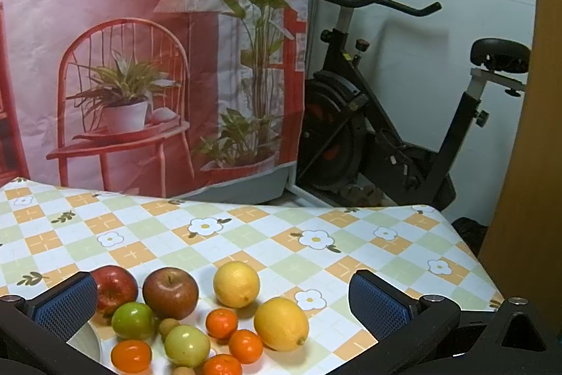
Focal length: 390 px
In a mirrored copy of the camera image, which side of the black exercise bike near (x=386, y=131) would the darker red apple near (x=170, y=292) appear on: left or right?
Right
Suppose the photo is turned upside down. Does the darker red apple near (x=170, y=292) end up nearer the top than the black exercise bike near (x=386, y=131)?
Yes
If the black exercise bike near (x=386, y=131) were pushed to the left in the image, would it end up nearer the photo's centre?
Yes
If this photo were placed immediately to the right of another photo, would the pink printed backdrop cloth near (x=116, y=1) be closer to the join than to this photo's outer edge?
Yes
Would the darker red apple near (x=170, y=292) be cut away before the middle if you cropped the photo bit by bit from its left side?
Yes
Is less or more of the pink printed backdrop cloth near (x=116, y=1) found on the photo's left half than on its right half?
More
